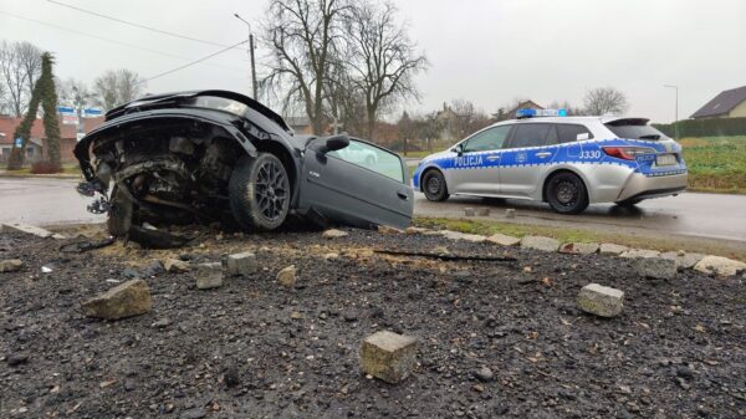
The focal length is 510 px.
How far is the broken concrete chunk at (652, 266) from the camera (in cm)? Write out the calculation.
Opposite edges: (633, 268), (677, 268)
Physical span ≈ 28.4 cm
Span in the image = 677 − 633 = 44 px
Distance = focal length × physical span / span in the image = 510 × 28.4 / 44 = 329.2 cm
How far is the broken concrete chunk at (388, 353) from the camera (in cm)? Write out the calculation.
Opposite edges: (359, 357), (416, 357)
Physical span ≈ 22.9 cm
Span in the image = 416 − 359 = 57 px
Distance = focal length × physical span / span in the image = 510 × 22.9 / 57 = 204.9 cm
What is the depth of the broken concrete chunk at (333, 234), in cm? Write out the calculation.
Opposite edges: (322, 233), (348, 233)
Physical span ≈ 26.4 cm
Span in the image = 348 − 322 = 26 px
Distance = focal length × physical span / span in the image = 510 × 26.4 / 26 = 517.8 cm
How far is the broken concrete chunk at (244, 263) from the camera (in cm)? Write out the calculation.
Opposite edges: (226, 263), (258, 264)
Physical span ≈ 21.2 cm
Span in the image = √((258 − 226)² + (264 − 263)²) = 32 px
Distance = focal length × physical span / span in the image = 510 × 21.2 / 32 = 337.9 cm
